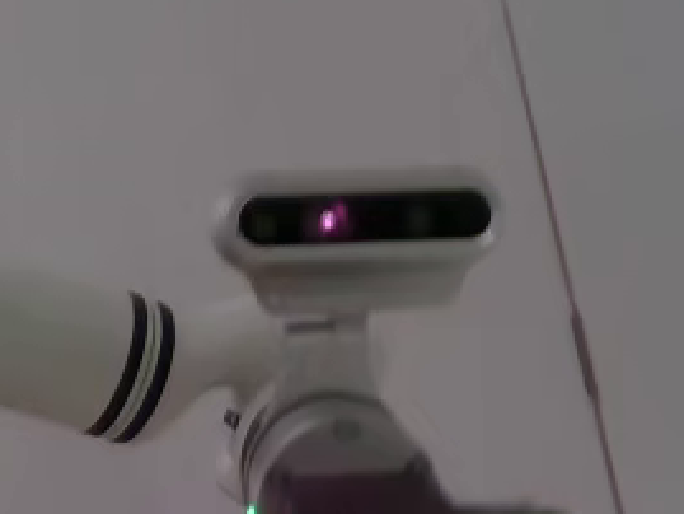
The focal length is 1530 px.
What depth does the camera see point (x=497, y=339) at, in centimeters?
It's about 84.8 centimeters away.

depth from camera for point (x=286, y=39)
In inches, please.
About 32.6 inches.

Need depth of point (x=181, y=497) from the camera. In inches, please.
It's 33.2 inches away.

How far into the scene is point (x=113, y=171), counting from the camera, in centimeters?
82.9 centimeters.

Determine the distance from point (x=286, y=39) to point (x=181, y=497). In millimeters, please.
Somewhere around 256 millimeters.

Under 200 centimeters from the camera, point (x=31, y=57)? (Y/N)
Y

